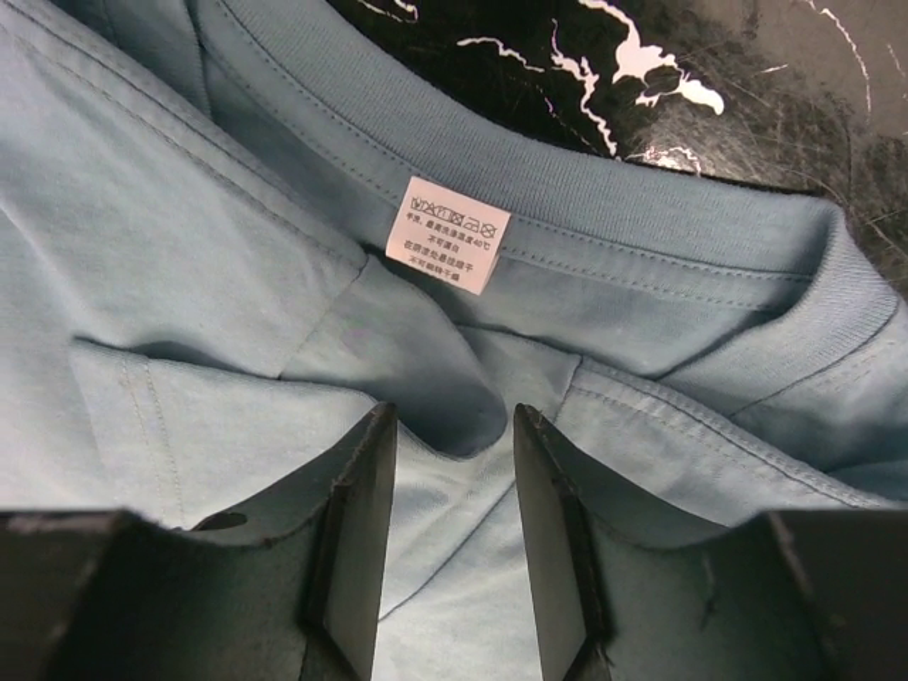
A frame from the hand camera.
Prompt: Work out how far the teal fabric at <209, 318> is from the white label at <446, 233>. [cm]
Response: About 8 centimetres, straight-line.

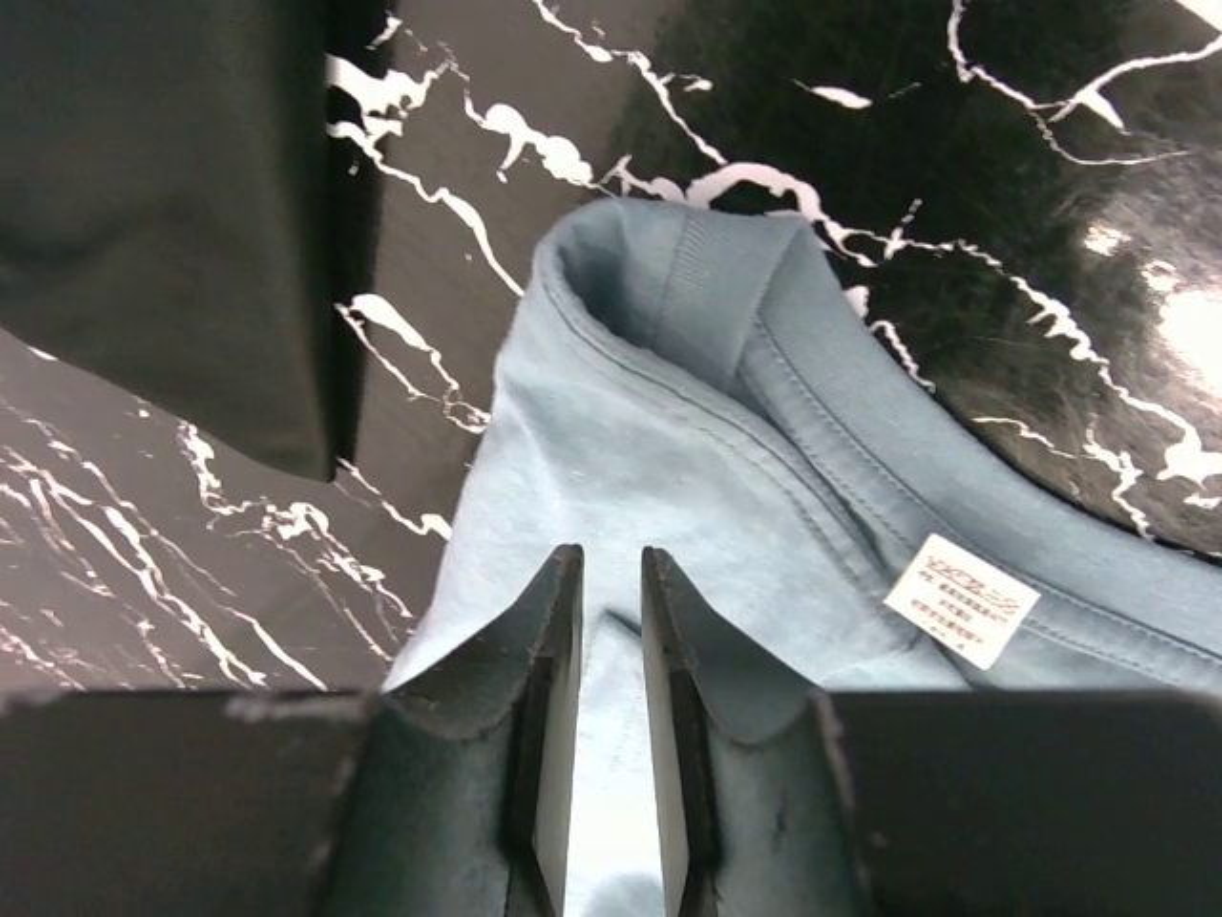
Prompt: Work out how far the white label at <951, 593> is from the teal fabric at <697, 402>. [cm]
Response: About 7 centimetres, straight-line.

